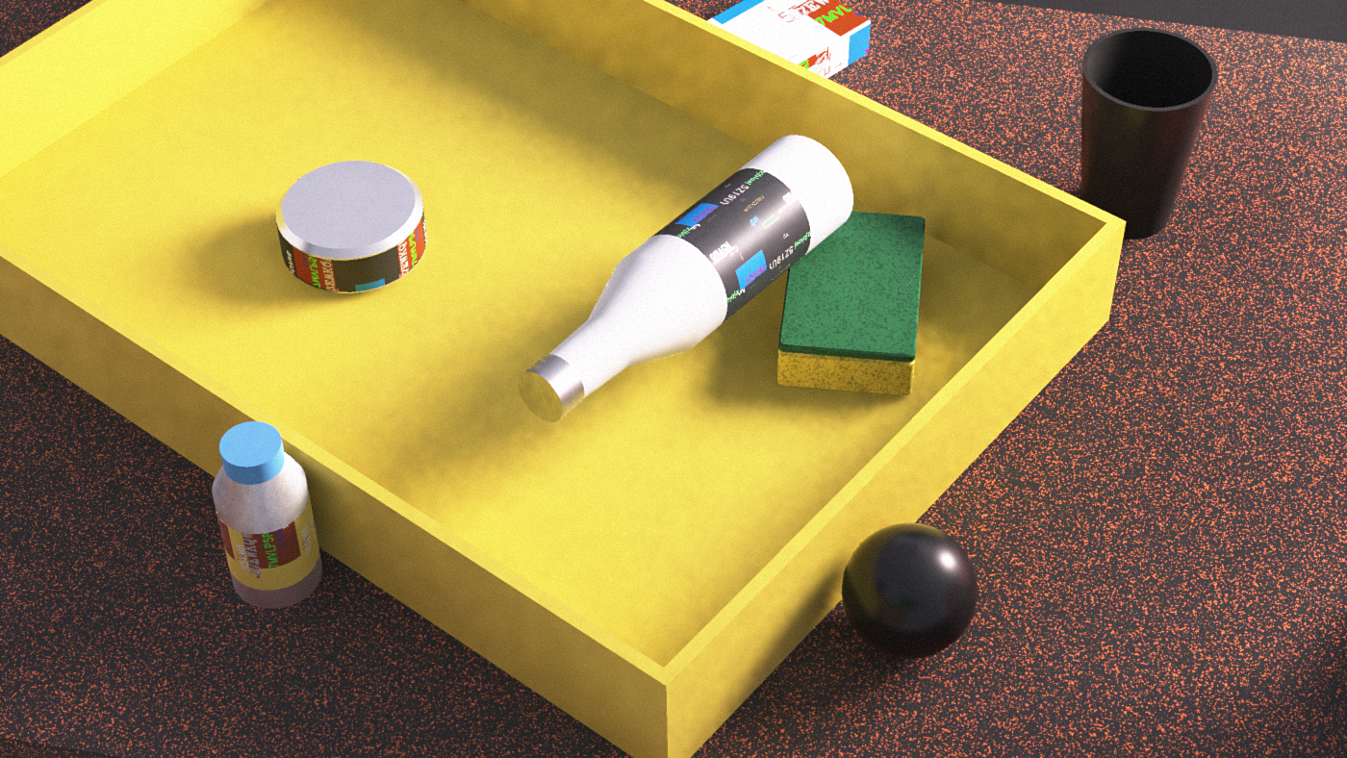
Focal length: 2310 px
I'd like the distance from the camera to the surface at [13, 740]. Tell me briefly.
The surface at [13, 740] is at a depth of 112.1 cm.
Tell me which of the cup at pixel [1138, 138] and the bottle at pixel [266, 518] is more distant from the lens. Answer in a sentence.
Of the pair the cup at pixel [1138, 138] and the bottle at pixel [266, 518], the one farther out is the cup.
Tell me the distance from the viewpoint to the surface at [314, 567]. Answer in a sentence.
The distance from the camera to the surface at [314, 567] is 117.5 cm.
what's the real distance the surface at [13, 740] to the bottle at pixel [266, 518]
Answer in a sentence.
The vector from the surface at [13, 740] to the bottle at pixel [266, 518] has a length of 16.2 cm.
